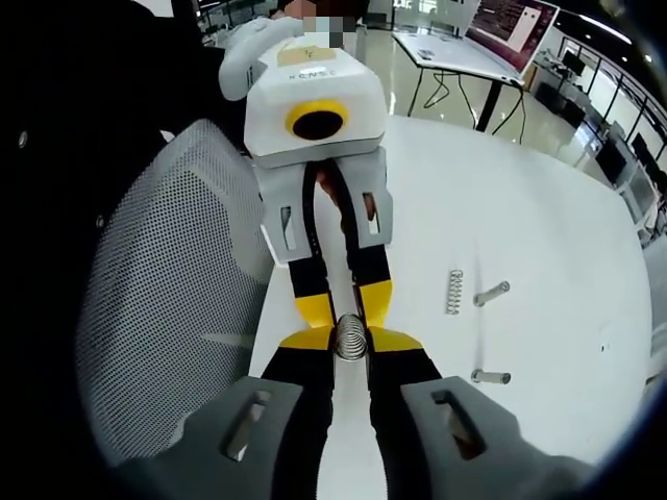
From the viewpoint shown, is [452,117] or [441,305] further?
[452,117]

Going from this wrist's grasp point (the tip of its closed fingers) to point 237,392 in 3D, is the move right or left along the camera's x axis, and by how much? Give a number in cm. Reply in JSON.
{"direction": "left", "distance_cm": 3.8}

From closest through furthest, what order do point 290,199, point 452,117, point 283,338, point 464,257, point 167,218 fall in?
1. point 290,199
2. point 167,218
3. point 283,338
4. point 464,257
5. point 452,117

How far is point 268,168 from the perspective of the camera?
121 mm

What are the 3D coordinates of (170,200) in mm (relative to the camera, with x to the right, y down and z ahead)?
(-158, -37, 157)

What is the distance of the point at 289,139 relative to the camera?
0.307 feet

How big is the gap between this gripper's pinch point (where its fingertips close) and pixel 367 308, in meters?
0.024

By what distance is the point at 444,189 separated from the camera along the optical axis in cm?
32.1

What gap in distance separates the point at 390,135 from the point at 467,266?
0.937ft

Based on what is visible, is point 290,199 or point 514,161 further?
point 514,161

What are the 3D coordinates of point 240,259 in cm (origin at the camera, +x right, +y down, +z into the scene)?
(-11.8, 2.2, 23.8)

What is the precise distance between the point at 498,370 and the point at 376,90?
294 millimetres

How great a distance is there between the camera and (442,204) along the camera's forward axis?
30.5 cm

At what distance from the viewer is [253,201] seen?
25.5 centimetres

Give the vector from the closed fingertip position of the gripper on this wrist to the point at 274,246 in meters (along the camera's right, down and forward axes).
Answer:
(-0.044, -0.058, 0.003)

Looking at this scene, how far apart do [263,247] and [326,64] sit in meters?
0.240

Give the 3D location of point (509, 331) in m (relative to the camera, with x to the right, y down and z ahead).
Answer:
(0.211, 0.115, 0.202)

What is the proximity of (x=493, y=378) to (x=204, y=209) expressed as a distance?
33.9 centimetres

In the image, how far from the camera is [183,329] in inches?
6.54

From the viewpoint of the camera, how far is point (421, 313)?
22.6 centimetres

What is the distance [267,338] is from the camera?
0.217m

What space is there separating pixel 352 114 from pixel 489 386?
0.289 m

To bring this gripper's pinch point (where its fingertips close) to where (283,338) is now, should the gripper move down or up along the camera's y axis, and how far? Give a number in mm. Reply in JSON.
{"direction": "down", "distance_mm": 43}

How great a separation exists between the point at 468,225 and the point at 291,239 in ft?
0.874

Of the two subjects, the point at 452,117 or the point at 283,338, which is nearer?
the point at 283,338

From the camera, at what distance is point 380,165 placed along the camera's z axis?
0.129 metres

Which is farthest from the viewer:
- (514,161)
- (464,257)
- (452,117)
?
(452,117)
